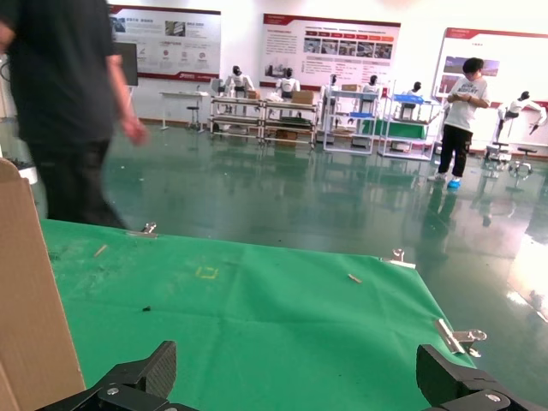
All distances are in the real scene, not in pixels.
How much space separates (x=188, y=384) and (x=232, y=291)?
0.684 ft

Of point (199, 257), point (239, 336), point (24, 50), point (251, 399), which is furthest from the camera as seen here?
point (24, 50)

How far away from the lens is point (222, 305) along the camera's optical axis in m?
0.56

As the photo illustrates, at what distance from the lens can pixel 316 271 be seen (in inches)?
27.27

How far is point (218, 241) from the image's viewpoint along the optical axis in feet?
2.59

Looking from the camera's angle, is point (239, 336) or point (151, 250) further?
point (151, 250)

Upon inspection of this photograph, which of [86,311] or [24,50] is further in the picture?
[24,50]

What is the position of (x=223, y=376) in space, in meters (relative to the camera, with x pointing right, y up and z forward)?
(-0.066, -0.213, 0.420)

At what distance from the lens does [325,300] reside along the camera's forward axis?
593 mm

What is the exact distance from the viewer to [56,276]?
0.59 meters

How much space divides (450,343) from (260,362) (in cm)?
29.4

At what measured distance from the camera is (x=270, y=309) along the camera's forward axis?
556mm

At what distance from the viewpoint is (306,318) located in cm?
54.0

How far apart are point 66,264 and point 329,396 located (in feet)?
1.73

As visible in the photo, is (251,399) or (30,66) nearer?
(251,399)

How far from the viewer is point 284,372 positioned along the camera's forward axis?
0.43 metres

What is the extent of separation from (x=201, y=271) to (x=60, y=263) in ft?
0.87

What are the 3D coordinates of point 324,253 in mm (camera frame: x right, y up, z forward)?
(112, -107, 780)

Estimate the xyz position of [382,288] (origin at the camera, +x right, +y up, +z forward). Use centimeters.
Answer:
(20.6, -15.7, 64.7)

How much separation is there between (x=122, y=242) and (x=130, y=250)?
0.152 ft

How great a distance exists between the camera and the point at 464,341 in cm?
51.2

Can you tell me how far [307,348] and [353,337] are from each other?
75 millimetres

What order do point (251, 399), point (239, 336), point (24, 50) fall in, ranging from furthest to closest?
point (24, 50)
point (239, 336)
point (251, 399)
